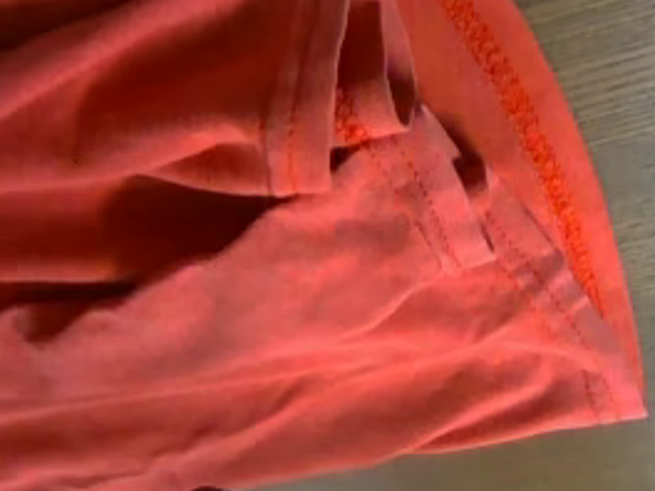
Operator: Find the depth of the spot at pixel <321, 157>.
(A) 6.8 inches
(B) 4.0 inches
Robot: A
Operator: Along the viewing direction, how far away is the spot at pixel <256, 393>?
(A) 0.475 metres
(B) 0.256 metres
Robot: B
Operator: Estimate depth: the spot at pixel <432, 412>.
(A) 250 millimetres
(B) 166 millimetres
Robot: A
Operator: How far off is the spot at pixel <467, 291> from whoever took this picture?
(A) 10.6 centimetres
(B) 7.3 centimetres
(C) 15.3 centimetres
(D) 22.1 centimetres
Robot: D
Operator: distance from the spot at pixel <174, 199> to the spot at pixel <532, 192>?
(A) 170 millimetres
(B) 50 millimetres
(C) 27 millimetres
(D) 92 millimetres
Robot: D
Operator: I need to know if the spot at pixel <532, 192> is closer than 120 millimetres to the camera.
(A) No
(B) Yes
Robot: A
